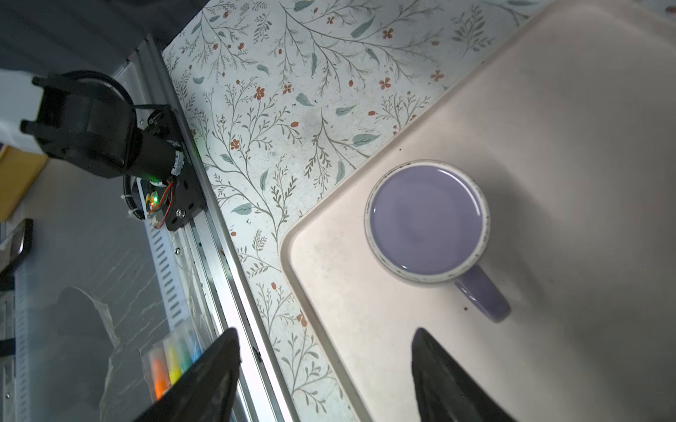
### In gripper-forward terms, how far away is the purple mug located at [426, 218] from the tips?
5.9 cm

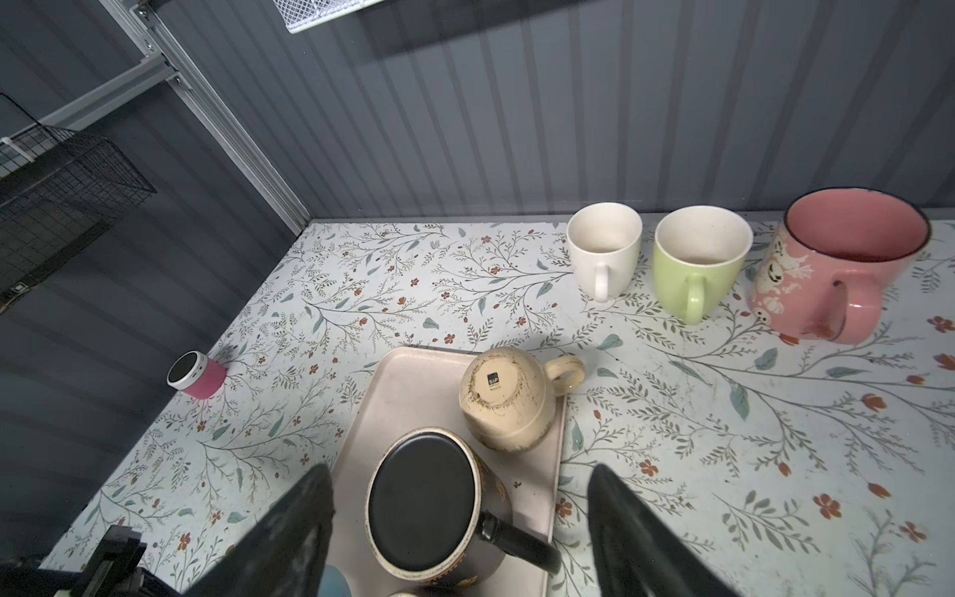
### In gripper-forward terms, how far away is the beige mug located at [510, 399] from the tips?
17.6 cm

